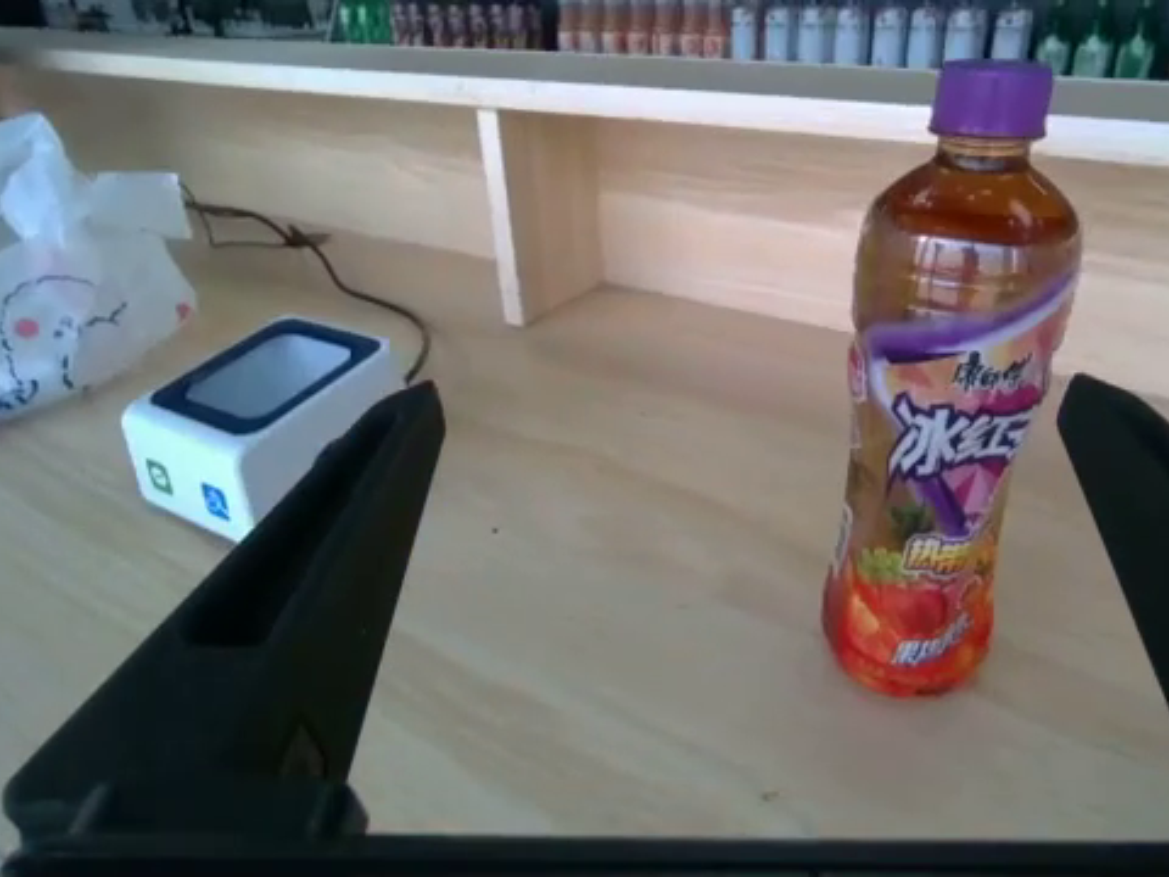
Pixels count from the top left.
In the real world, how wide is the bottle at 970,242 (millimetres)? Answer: approximately 60 millimetres
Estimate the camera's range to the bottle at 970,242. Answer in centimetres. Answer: approximately 21.4 centimetres
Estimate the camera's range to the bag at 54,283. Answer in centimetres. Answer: approximately 49.9 centimetres
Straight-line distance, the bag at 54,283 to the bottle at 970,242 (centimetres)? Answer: approximately 56.3 centimetres
